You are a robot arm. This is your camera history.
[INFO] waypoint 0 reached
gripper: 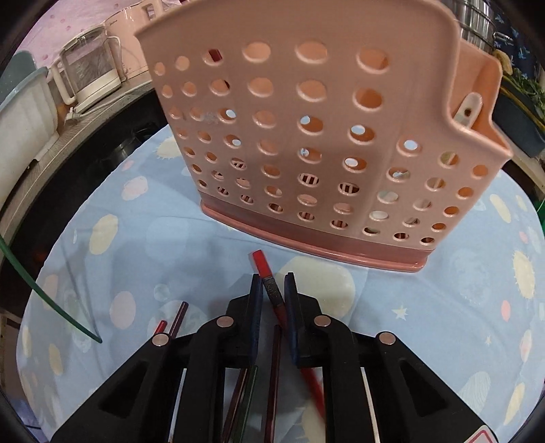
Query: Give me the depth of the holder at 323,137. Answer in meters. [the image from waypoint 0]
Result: 0.074 m.
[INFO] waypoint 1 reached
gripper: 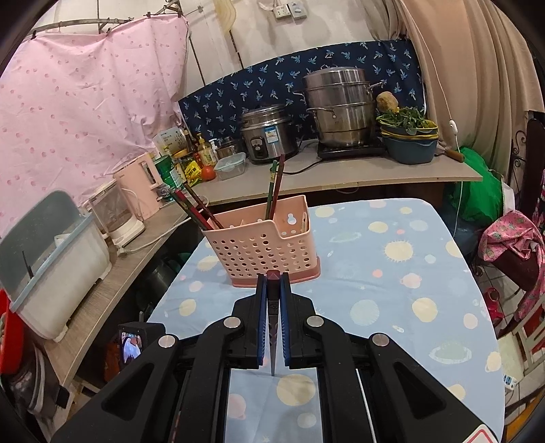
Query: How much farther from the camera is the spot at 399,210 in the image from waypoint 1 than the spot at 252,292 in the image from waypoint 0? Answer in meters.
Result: 0.379 m.
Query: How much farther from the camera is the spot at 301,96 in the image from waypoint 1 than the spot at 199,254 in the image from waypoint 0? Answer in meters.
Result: 0.825 m.
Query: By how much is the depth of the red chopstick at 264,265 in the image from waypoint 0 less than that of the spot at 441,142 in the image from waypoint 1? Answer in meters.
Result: 0.618 m.
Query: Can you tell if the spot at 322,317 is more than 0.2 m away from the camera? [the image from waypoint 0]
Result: No.
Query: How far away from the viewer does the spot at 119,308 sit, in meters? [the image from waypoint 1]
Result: 0.630 m.
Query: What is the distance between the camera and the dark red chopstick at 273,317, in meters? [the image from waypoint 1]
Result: 0.114 m.
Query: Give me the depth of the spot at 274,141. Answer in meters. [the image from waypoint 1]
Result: 0.885 m.
